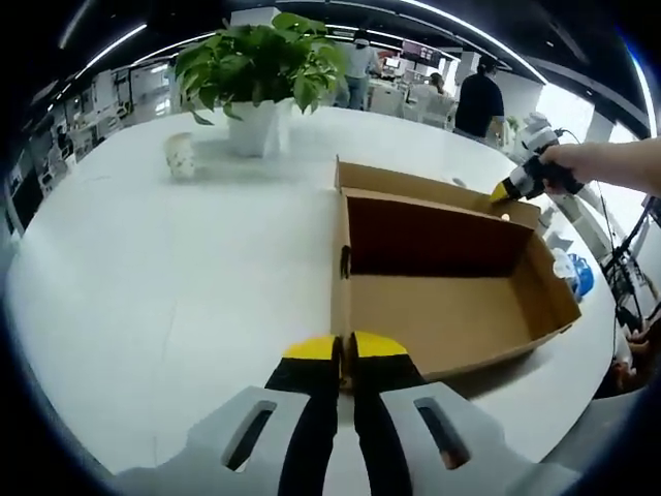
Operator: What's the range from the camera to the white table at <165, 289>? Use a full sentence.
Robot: Judging by eye, the white table at <165, 289> is 19.0 cm from the camera.
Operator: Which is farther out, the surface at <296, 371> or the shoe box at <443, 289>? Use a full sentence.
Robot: Of the two, the surface at <296, 371> and the shoe box at <443, 289>, the farther is the shoe box at <443, 289>.
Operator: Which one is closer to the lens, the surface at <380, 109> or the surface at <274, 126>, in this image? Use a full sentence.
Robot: In this photo, of the surface at <380, 109> and the surface at <274, 126>, the one closer to the camera is the surface at <274, 126>.
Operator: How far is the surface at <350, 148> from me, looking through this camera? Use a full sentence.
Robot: Looking through the camera, the surface at <350, 148> is about 50.9 cm away.
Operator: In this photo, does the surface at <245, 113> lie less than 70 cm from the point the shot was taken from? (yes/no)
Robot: Yes.
